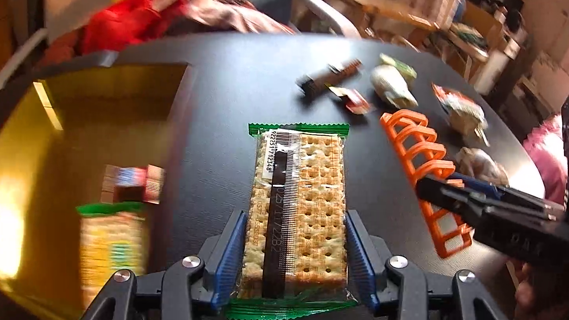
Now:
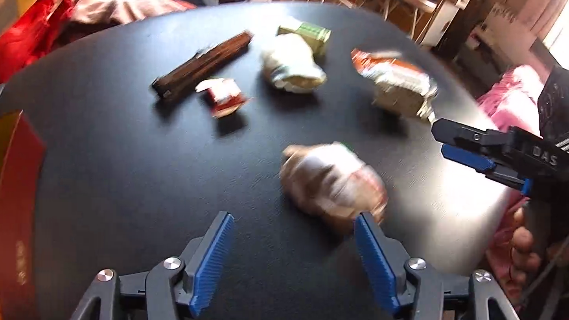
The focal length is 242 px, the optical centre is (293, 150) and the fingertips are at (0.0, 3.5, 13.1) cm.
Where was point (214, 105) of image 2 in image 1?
[349, 105]
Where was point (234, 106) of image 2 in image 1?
[365, 109]
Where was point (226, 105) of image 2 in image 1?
[358, 106]
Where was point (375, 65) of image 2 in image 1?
[447, 96]
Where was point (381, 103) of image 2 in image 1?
[454, 124]
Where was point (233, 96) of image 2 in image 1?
[363, 102]
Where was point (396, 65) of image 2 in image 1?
[464, 98]
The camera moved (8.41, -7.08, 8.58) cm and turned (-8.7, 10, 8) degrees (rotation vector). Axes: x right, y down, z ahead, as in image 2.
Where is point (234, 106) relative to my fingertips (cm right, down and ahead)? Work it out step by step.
Same point in image 1: (365, 109)
Lens distortion: small
Without the rotation = (365, 109) rotated by (8.7, -10, -8) degrees = (314, 65)
Shift in x = 314 - 234 = 80 px
Pixels from centre = 314 - 293 = 21 px
Depth = (focal length * move right - pixels from centre * move ahead) / shift = (242 * 8.41 - 21 * 8.58) / 80 = (2035.22 - 180.18) / 80 = 1855.04 / 80 = 23.2 cm
Right of the camera: about -5.8 cm
Down from the camera: about -4.4 cm
From the fingertips = (right, down, depth) - fingertips = (-5.8, -4.4, 23.2) - (0.0, 3.5, 13.1) = (-5.8, -7.9, 10.1) cm
If I closed now, would that point be between the fingertips? no
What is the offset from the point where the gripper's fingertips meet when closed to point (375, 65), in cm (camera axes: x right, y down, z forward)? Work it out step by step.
Same point in image 1: (447, 96)
Lens distortion: too large to triangulate
Depth: about 26.9 cm
Right of the camera: about 9.9 cm
Down from the camera: about -10.3 cm
From the fingertips = (right, down, depth) - fingertips = (9.9, -10.3, 26.9) - (0.0, 3.5, 13.1) = (9.9, -13.8, 13.8) cm
If I closed now, would that point be between the fingertips? no
